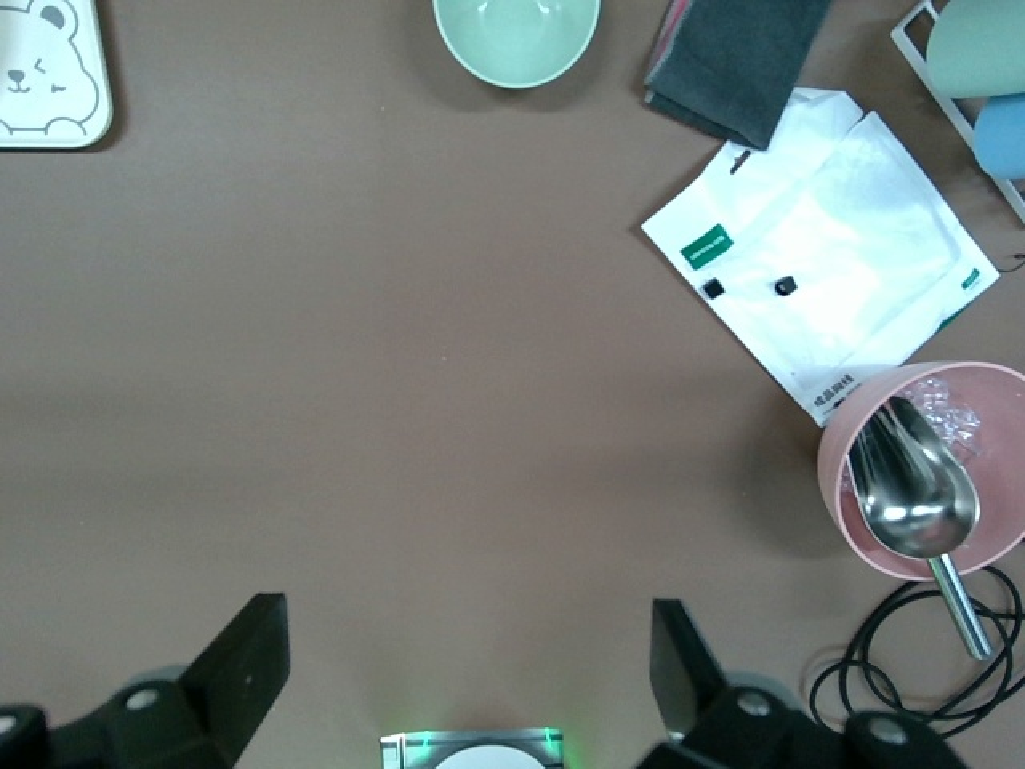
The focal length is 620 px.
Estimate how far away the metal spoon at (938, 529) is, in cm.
56.5
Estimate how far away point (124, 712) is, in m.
0.101
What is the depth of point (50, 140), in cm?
49.0
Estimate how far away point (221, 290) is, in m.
0.530
